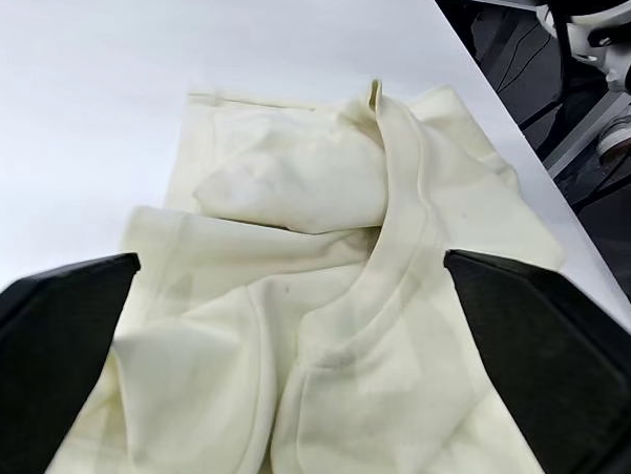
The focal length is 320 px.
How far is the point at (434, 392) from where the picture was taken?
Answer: Maybe 12.3 cm.
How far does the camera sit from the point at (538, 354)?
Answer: About 6.1 cm from the camera.
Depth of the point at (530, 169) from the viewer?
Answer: The point at (530, 169) sits about 23.4 cm away.
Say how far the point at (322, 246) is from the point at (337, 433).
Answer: 8.1 cm or so.
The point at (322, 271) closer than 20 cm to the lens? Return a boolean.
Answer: true
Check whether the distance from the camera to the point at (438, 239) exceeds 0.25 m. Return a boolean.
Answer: false
